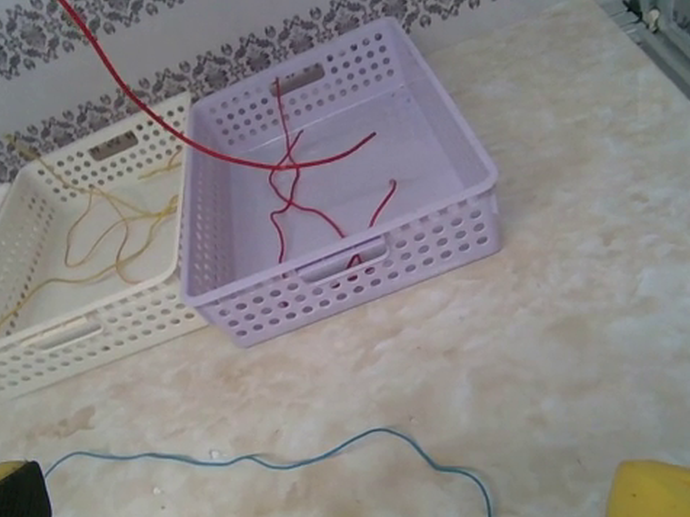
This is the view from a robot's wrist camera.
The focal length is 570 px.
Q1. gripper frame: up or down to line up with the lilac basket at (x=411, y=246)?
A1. down

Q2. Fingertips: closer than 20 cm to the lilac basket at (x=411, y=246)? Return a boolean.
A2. false

